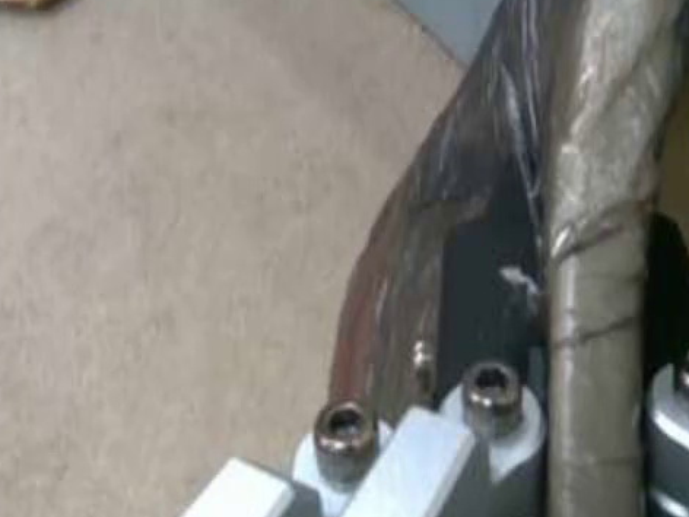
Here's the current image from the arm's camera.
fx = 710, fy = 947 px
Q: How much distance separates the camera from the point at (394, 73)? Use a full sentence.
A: The z-distance from the camera to the point at (394, 73) is 0.616 m.
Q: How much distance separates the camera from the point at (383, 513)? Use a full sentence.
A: The z-distance from the camera to the point at (383, 513) is 0.073 m.
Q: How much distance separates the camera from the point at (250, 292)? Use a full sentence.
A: The z-distance from the camera to the point at (250, 292) is 0.523 m.
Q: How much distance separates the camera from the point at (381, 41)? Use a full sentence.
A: The z-distance from the camera to the point at (381, 41) is 0.640 m.
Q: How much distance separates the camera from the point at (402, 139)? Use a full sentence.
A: The z-distance from the camera to the point at (402, 139) is 0.578 m.
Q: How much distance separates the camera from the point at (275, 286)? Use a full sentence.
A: The z-distance from the camera to the point at (275, 286) is 0.523 m.
